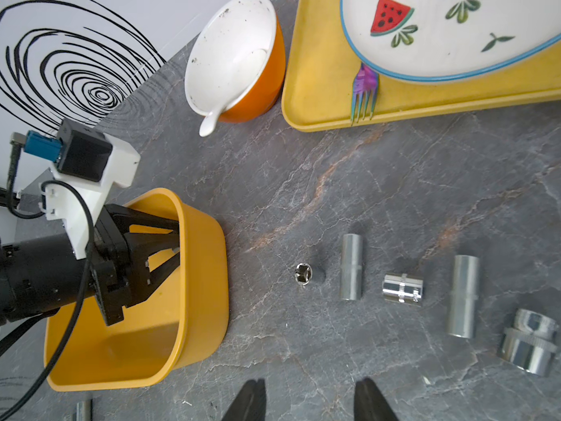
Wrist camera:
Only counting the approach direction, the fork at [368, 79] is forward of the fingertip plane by 21 cm.
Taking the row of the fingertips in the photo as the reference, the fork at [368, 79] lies above it.
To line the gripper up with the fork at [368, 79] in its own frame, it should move 5 cm to the right and 10 cm up.
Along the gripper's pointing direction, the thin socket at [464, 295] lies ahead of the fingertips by 7 cm.
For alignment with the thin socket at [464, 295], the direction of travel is right.
